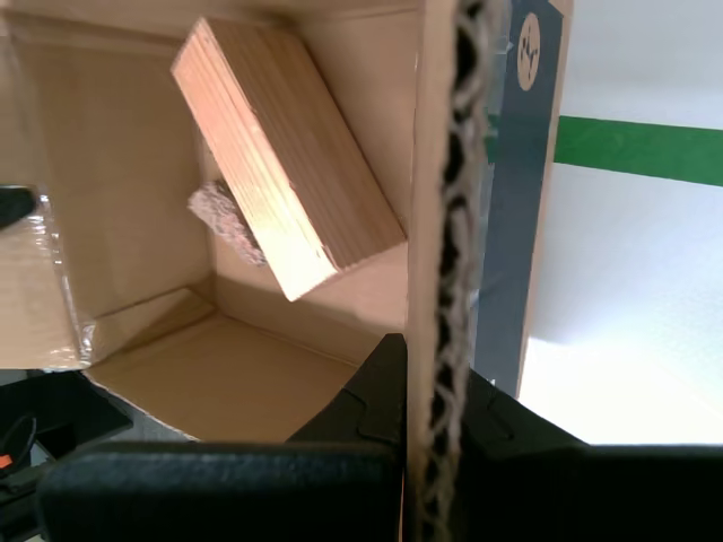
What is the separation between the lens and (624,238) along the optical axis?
0.515 feet

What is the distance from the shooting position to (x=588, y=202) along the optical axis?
6.63 inches

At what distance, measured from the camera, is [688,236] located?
146mm

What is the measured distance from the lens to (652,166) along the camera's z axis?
0.147 meters

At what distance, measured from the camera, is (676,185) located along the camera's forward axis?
0.474 feet

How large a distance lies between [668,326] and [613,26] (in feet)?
0.339

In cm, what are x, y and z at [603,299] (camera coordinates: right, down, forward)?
(8.8, 1.0, 16.6)

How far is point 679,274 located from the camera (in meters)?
0.151

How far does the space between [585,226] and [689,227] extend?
0.033 m

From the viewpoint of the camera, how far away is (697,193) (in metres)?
0.142

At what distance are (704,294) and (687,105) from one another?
0.205 feet

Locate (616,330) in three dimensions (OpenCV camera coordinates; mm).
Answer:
(92, 21, 166)

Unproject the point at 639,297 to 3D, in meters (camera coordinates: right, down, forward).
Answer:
(0.097, 0.008, 0.159)

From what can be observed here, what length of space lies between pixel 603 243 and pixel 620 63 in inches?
2.37

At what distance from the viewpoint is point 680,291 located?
0.152 m

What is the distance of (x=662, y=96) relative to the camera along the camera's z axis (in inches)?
5.41

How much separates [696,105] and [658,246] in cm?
4.6
